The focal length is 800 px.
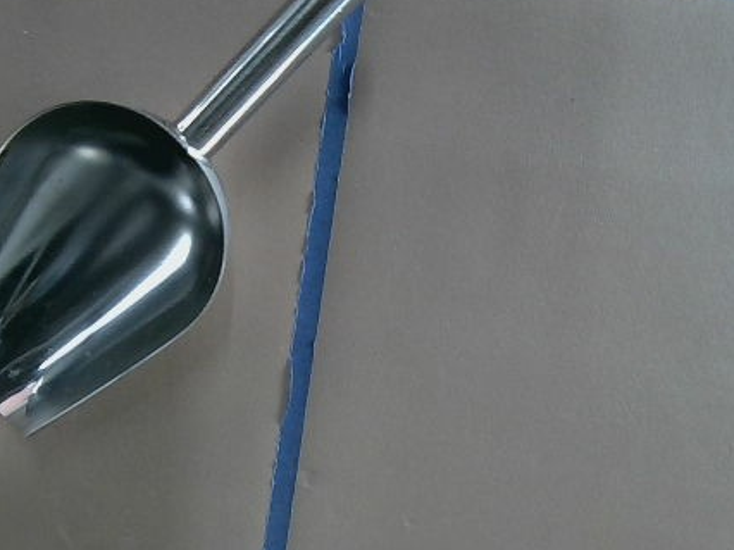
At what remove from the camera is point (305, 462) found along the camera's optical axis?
0.34 m

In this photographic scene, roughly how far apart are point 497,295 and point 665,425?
0.303ft

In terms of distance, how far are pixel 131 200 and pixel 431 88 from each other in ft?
0.43

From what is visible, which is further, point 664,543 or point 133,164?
point 664,543

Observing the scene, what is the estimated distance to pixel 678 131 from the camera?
344 mm

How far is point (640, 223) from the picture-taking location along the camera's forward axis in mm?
345

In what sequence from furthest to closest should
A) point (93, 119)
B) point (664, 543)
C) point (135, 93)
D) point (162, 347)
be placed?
point (664, 543) > point (135, 93) > point (162, 347) > point (93, 119)

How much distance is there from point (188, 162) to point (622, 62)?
0.599 ft

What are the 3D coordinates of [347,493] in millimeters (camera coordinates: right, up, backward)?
(-9, -96, -346)

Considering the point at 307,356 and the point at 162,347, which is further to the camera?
the point at 307,356

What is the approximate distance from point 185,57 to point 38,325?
0.411 ft

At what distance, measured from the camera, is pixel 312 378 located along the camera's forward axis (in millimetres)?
342

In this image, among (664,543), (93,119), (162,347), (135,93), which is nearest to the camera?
(93,119)

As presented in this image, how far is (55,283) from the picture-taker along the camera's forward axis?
307mm

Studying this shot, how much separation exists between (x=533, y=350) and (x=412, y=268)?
2.47 inches

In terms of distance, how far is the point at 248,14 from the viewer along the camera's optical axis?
0.33 m

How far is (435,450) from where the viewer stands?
0.35 m

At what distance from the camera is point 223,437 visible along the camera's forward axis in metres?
0.34

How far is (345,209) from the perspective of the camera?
13.32 inches

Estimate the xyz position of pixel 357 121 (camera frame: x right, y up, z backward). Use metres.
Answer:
(-0.004, 0.064, -0.336)

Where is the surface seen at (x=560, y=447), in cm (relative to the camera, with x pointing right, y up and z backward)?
(8.4, -7.5, -35.0)

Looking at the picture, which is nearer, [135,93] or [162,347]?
[162,347]

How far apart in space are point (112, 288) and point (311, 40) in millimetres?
121
